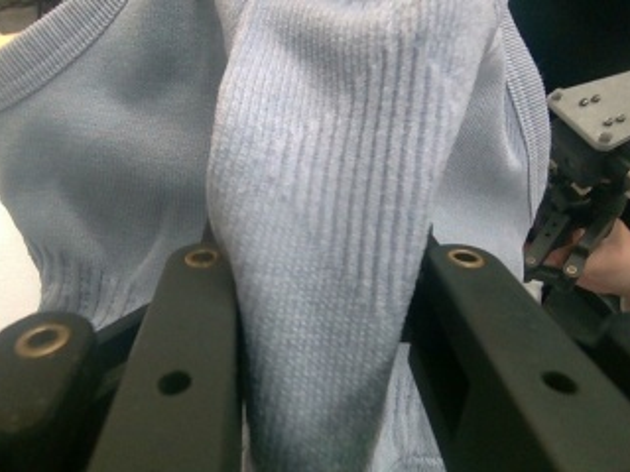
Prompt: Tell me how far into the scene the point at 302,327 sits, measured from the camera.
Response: 72mm from the camera.

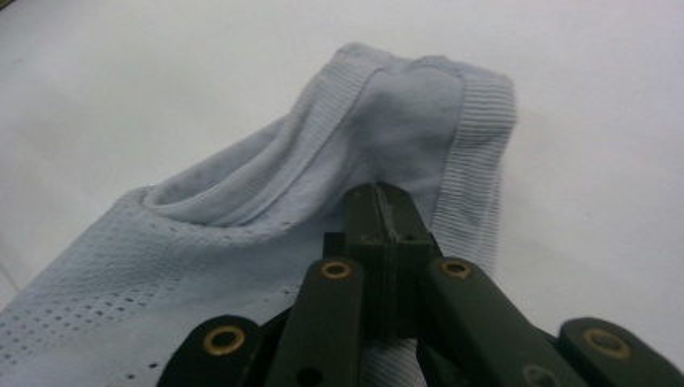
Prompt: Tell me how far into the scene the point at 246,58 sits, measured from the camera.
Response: 167mm from the camera.

